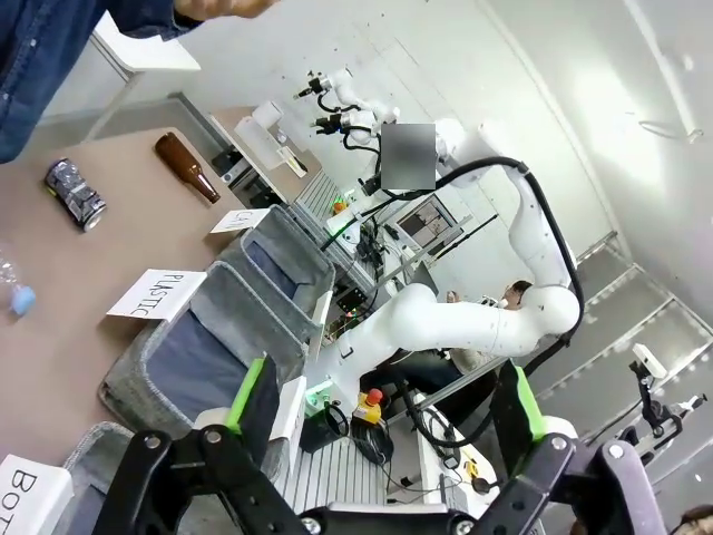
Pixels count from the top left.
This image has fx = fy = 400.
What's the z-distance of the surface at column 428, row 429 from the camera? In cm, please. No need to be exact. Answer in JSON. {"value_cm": 120}
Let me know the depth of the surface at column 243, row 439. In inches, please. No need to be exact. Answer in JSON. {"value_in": 4}
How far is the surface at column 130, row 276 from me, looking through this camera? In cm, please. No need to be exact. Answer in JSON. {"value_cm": 55}
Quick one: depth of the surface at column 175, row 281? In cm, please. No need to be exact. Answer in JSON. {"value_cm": 52}
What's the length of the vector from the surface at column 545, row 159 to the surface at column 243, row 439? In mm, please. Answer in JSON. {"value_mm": 3529}
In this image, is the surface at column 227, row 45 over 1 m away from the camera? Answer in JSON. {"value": true}
